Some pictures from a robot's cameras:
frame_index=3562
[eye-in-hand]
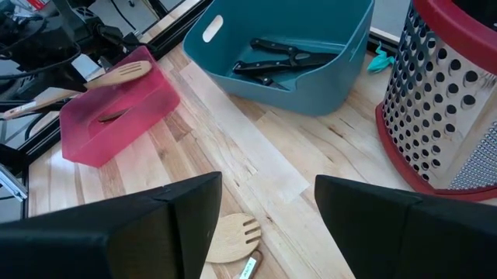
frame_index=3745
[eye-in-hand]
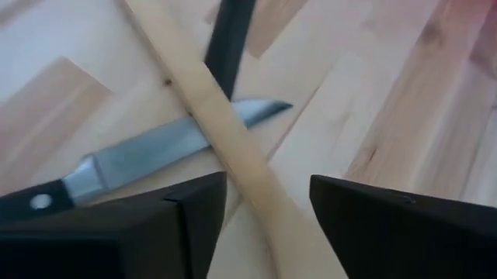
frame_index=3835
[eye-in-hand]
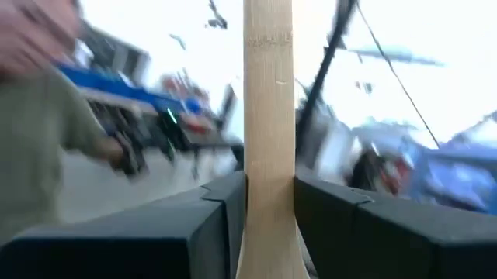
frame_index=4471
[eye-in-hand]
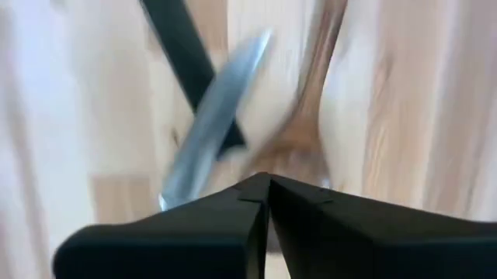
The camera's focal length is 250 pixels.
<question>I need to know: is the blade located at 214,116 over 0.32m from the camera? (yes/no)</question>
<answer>no</answer>
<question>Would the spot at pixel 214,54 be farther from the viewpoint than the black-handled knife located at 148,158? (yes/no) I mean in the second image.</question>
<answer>yes</answer>
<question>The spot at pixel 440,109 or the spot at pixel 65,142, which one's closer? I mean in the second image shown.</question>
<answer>the spot at pixel 65,142</answer>
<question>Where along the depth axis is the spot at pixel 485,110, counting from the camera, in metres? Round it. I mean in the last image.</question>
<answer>0.16m</answer>
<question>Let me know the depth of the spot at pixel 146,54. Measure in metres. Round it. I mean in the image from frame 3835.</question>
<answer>3.45m</answer>
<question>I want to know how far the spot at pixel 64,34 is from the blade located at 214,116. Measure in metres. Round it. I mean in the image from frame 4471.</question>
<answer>0.10m</answer>
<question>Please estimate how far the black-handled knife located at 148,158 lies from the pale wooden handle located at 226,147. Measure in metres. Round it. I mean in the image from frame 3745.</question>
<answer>0.04m</answer>
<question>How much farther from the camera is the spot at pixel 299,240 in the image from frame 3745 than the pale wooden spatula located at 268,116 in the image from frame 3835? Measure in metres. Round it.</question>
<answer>0.04m</answer>
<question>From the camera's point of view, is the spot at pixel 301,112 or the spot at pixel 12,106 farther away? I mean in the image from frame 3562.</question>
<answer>the spot at pixel 12,106</answer>
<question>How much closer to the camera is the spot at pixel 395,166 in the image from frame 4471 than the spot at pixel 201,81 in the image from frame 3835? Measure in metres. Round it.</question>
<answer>3.75m</answer>
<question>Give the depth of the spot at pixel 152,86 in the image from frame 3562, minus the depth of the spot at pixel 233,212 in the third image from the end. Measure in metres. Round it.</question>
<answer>0.47m</answer>
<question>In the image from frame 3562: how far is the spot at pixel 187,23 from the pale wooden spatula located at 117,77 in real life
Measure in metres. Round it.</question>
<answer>0.26m</answer>
